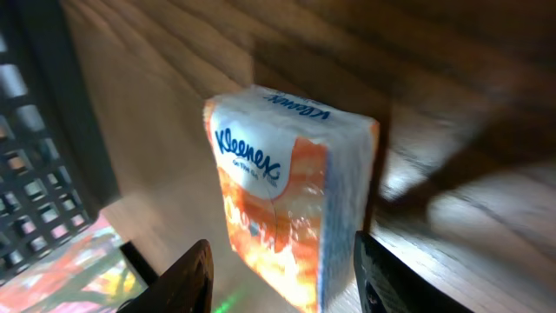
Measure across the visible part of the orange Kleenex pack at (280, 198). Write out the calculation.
Physical size ≈ 4.9 cm
Edge pixels: (222, 188), (363, 213)
Size in pixels = √((363 - 222)² + (213 - 188)²) = 143 px
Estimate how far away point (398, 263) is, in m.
0.070
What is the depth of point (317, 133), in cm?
7.1
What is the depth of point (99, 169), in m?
0.329
